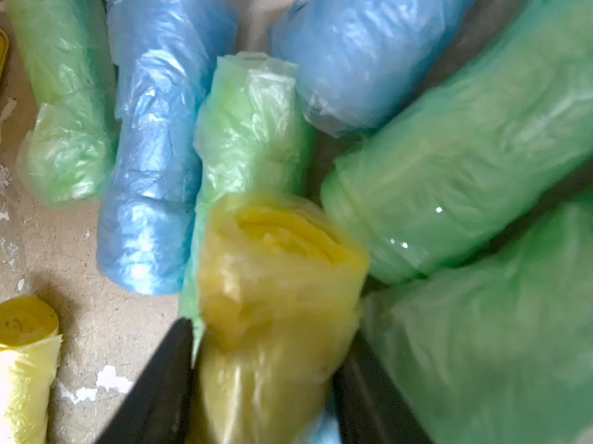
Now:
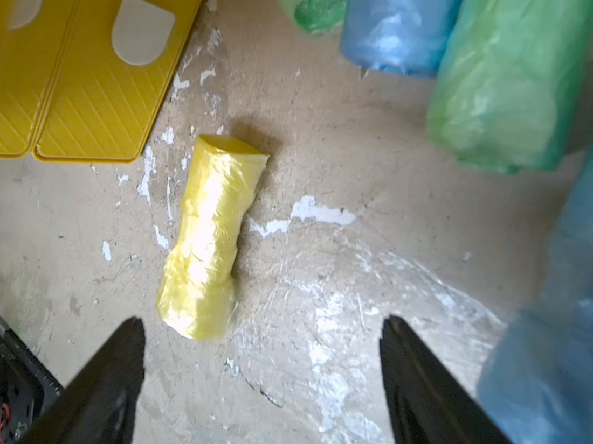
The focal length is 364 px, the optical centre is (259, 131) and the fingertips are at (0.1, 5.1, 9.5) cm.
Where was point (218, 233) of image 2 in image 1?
[16, 425]
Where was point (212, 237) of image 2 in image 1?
[10, 431]
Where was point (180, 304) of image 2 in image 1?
out of view
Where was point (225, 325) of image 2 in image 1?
out of view
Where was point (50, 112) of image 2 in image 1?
out of view
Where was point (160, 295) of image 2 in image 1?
out of view
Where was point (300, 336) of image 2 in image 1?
out of view
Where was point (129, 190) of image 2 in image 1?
out of view
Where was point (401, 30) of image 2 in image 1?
[140, 268]
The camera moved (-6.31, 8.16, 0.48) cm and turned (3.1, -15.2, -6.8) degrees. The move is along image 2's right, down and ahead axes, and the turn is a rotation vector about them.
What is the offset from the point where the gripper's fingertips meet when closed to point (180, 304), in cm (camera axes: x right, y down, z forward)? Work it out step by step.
In image 1: out of view, so can't triangulate
Depth by eye ≈ 19.2 cm
Right of the camera ≈ -4.2 cm
Down from the camera ≈ 8.6 cm
From the fingertips = (right, down, depth) - fingertips = (-4.2, 8.6, 19.2) - (0.1, 5.1, 9.5) = (-4.3, 3.5, 9.7) cm
Between the fingers? no
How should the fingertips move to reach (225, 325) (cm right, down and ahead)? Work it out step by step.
In image 1: out of view, so can't triangulate
Depth by eye ≈ 19.5 cm
Right of the camera ≈ -1.8 cm
Down from the camera ≈ 9.8 cm
From the fingertips = (right, down, depth) - fingertips = (-1.8, 9.8, 19.5) - (0.1, 5.1, 9.5) = (-1.9, 4.7, 10.0) cm
Between the fingers? no
